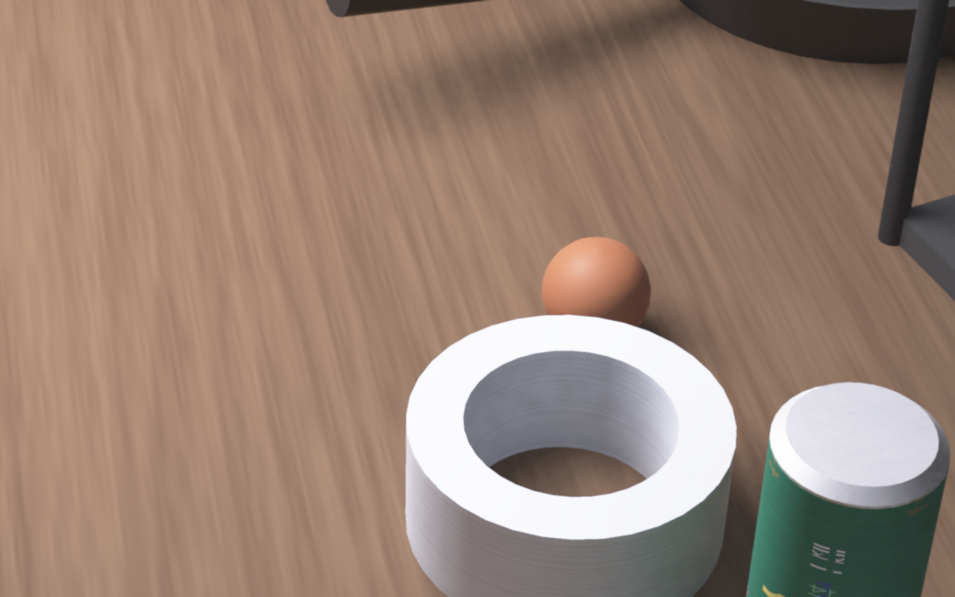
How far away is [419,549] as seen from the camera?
81.4cm

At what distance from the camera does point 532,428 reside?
859 millimetres

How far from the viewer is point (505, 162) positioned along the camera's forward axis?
100.7 centimetres

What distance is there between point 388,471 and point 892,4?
0.399m

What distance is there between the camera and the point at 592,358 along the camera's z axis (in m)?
0.838

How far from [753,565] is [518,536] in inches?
3.56

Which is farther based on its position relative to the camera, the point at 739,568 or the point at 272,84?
the point at 272,84

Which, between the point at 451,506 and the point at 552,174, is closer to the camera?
the point at 451,506

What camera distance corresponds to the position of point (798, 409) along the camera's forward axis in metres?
0.687

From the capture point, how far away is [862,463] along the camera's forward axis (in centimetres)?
67.0

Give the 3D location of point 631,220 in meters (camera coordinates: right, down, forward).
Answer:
(0.065, -0.033, 0.977)

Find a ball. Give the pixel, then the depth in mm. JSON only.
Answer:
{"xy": [597, 282], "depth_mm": 884}

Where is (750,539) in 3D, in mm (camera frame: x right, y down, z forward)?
(98, 87, 833)

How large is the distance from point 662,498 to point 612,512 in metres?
0.018

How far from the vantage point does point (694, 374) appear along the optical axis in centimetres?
82.8

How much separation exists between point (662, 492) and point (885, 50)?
13.99 inches

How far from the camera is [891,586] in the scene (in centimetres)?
68.7

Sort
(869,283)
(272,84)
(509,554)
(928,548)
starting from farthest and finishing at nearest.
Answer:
(272,84) → (869,283) → (509,554) → (928,548)
